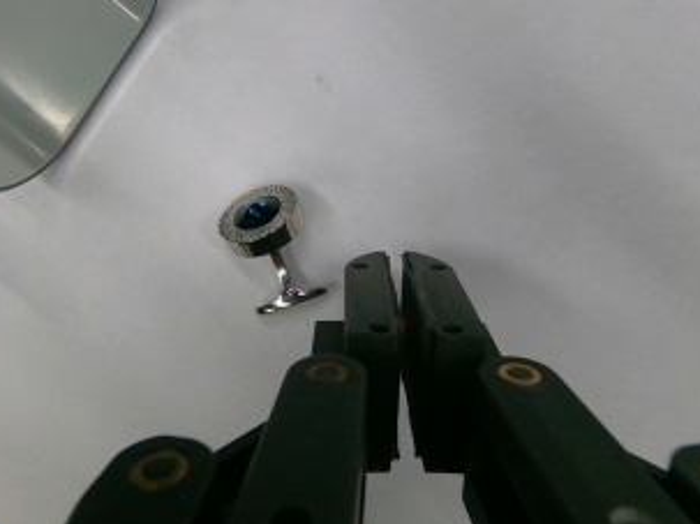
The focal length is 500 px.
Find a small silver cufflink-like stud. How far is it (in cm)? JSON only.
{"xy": [259, 222], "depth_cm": 10.2}
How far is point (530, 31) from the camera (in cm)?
10.6
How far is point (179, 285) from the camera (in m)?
0.12
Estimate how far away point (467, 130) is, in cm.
11.1
